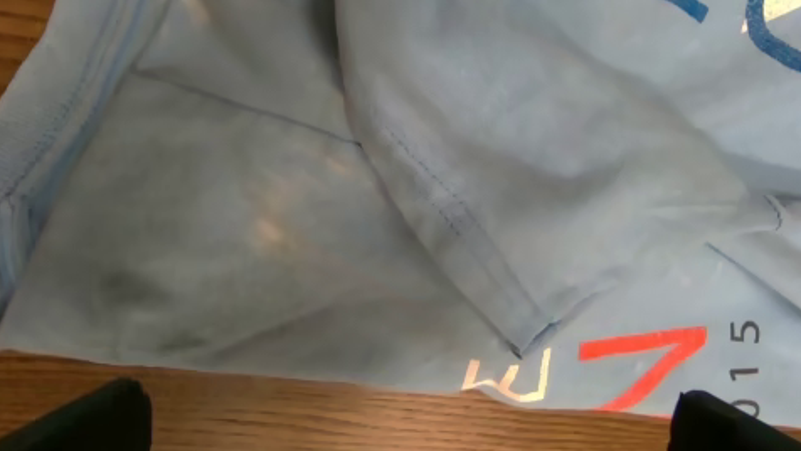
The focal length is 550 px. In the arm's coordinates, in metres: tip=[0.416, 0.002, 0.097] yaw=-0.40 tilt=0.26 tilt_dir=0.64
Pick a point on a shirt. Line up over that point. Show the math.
Shirt: pixel (381, 165)
Going straight down, the gripper lands at: (372, 243)
Gap right in the image ≈ 0.003 m
Gap up in the image ≈ 0.028 m
Image right, in the arm's axes = (cos(yaw), sin(yaw)) = (cos(-0.40), sin(-0.40)) = (0.921, -0.389)
Image up, in the arm's axes = (-sin(yaw), cos(yaw)) = (0.389, 0.921)
Move = gap right × image right + gap up × image up = 0.003 × (0.921, -0.389) + 0.028 × (0.389, 0.921) = (0.014, 0.025) m
Goal = tip + move = (0.416, 0.002) + (0.014, 0.025) = (0.430, 0.027) m
Distance to move = √(0.014² + 0.025²) = 0.029 m
Lined up before the move (within 0.02 m)? 0.029 ≥ 0.02, so no
